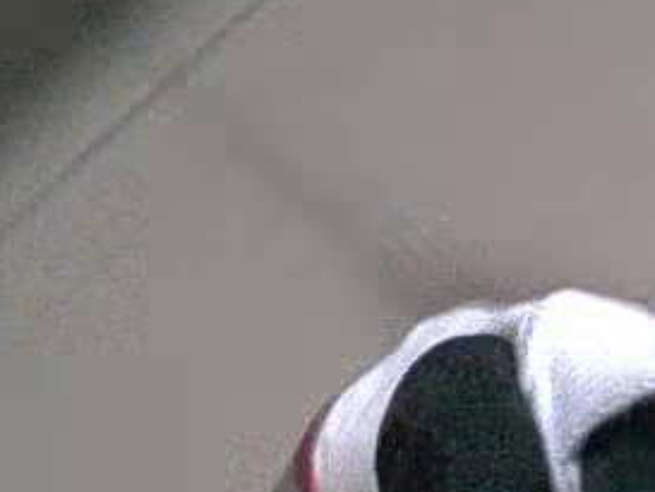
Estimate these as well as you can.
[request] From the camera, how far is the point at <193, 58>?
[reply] 90.1 centimeters.
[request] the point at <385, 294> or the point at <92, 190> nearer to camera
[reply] The point at <385, 294>.
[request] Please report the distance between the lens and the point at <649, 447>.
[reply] 6.7 centimeters.
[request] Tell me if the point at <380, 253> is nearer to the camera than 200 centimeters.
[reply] Yes.
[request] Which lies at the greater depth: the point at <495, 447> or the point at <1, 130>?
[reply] The point at <1, 130>.
